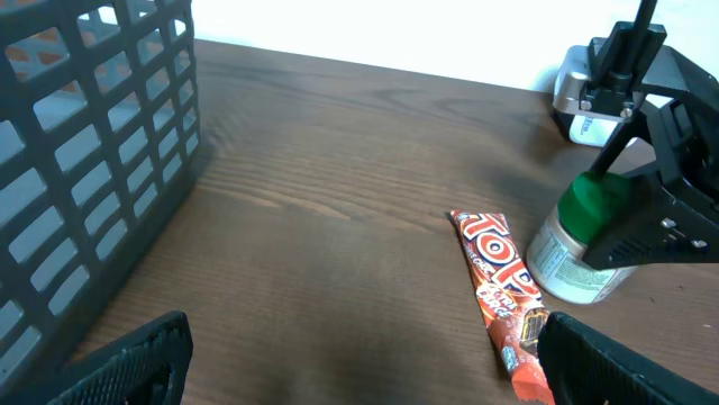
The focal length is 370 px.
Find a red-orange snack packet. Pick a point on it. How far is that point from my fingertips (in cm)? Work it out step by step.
Where the fingertips would meet: at (357, 332), depth: about 9.5 cm
Red-orange snack packet: at (515, 313), depth: about 24.5 cm
Forward = object depth - fingertip depth = 24.5 - 9.5 = 15.0 cm
Right of the fingertips: about 10.5 cm
Down from the fingertips: about 4.1 cm
Total distance = sqrt(forward^2 + right^2 + down^2) = sqrt(15.0^2 + 10.5^2 + 4.1^2) = 18.8 cm
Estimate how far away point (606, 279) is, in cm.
24.9
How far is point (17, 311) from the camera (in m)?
0.160
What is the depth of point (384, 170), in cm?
38.1
